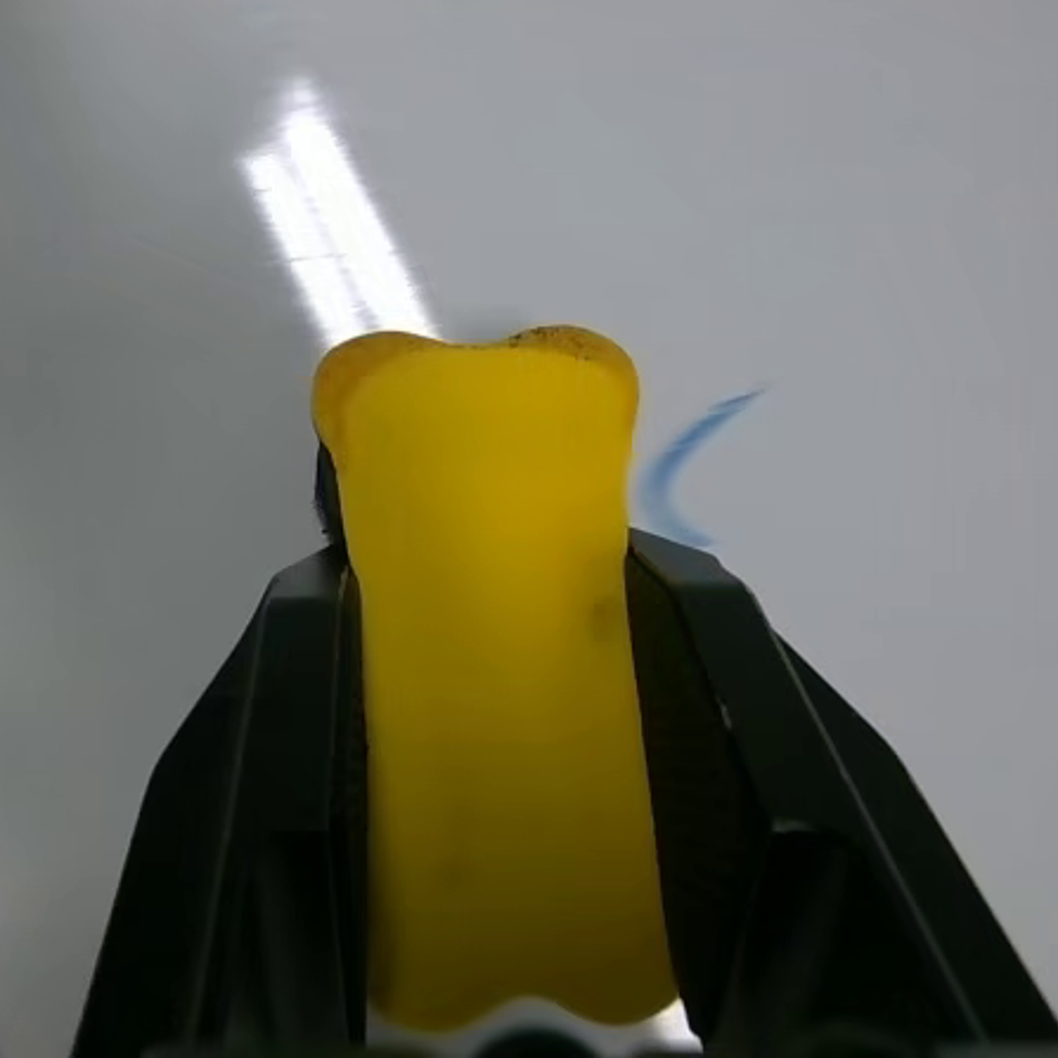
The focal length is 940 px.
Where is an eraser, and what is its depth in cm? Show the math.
Pixel: (502, 704)
Opposite edges: (471, 347), (515, 999)
Apparent size = √((515 − 471)² + (999 − 347)²) = 653 px
Actual size ≈ 5.7 cm
Distance = focal length × actual size / apparent size = 940 × 5.7 / 653 = 8.2 cm
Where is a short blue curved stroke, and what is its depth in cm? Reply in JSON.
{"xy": [663, 479], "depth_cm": 11.8}
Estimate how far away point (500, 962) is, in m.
0.075
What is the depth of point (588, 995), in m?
0.075
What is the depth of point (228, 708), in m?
0.069
